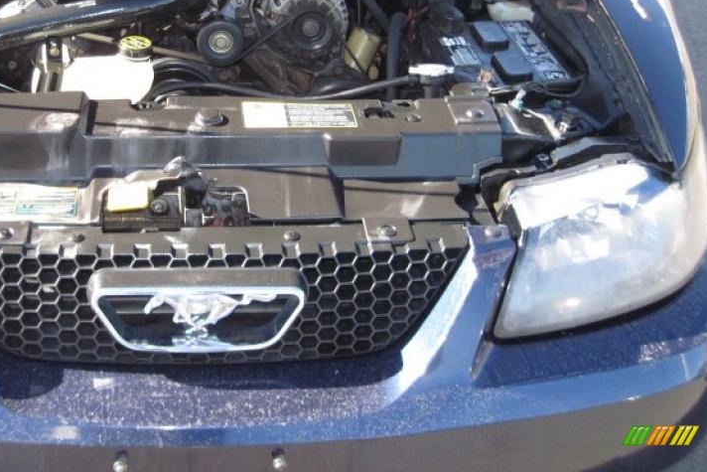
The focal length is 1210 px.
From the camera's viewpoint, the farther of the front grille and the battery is the battery.
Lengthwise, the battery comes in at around 0.9 feet.
